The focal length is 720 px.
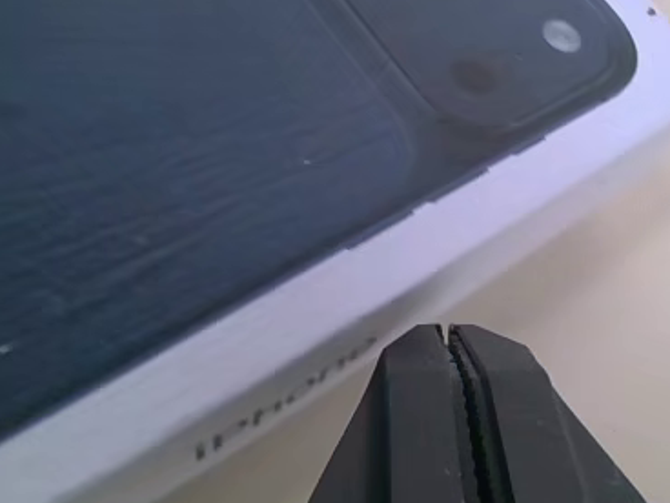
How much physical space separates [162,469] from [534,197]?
2.33 inches

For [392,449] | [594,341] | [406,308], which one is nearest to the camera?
[392,449]

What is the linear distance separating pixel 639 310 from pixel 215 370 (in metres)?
0.098

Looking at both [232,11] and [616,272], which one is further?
[616,272]

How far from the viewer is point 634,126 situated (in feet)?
0.354

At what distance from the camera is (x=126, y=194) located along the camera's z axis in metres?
0.087

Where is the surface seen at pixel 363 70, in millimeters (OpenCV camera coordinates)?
(4, -25, 102)

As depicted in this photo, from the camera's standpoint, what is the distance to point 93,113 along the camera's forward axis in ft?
0.300

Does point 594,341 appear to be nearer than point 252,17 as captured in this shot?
No

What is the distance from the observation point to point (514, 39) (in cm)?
11.0

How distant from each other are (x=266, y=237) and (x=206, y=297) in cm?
1.1

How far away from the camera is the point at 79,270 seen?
0.270 feet

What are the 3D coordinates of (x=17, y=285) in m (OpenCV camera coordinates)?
(-0.035, 0.004, 0.080)

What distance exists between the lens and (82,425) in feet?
0.246

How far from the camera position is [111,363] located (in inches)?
3.07

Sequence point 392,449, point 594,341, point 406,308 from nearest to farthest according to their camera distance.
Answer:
point 392,449, point 406,308, point 594,341

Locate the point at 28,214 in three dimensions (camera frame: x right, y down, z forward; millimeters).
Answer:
(-35, -4, 84)

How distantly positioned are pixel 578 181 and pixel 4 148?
7.5 cm

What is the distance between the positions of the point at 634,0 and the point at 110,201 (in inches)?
3.60

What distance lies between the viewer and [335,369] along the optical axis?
0.093 meters

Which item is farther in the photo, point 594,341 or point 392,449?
point 594,341

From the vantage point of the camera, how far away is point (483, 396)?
0.242 feet
